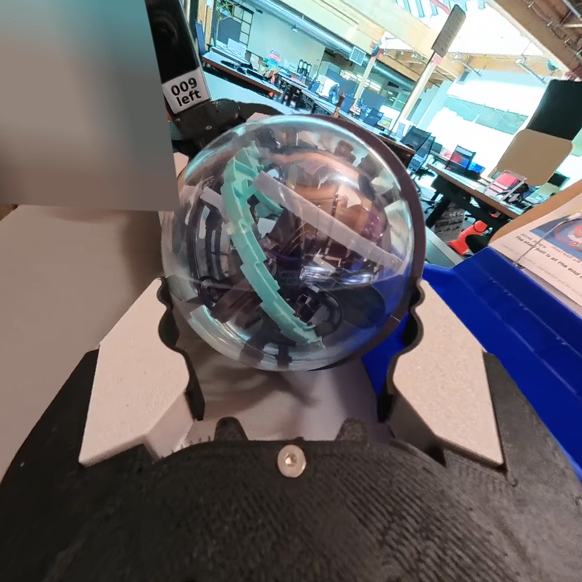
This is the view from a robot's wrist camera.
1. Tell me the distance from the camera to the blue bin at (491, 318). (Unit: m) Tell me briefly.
Somewhere near 0.31 m.
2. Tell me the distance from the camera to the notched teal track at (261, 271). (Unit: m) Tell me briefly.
Somewhere near 0.10 m.
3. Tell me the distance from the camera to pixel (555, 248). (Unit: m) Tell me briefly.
Somewhere near 0.29 m.
